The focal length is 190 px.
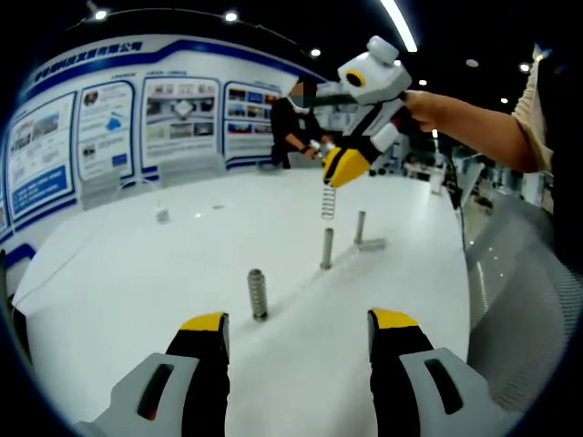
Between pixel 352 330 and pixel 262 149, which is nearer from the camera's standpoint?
pixel 352 330

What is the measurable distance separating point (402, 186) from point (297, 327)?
1.096 meters

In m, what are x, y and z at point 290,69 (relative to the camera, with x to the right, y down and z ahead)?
(-0.073, -2.478, 2.398)

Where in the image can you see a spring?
(328,201)

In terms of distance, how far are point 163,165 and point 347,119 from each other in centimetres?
246.0

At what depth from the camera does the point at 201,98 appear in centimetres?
167.7

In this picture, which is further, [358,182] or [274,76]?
[274,76]

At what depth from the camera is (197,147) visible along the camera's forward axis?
1.872 meters

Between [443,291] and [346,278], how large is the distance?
14.5 centimetres

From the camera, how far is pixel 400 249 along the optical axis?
0.311 m

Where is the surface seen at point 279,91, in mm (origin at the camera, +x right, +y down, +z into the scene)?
(-233, -1984, 2421)

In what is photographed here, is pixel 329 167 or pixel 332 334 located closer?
pixel 332 334

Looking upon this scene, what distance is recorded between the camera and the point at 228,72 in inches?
69.01

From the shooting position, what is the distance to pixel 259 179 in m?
0.979

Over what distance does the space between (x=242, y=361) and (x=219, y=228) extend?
300mm

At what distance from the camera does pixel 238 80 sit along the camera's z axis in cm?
189.7

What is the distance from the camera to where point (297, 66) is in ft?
8.081

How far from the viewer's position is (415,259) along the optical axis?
279 millimetres
